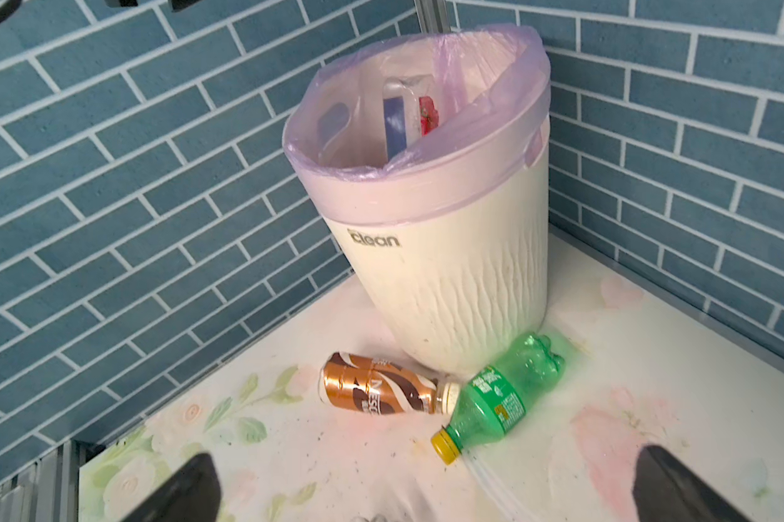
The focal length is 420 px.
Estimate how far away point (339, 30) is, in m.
0.591
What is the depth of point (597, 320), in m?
0.530
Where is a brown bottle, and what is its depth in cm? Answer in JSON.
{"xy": [371, 386], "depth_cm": 48.2}
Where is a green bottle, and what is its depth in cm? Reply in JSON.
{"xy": [508, 386], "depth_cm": 43.7}
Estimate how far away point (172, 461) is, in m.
0.539
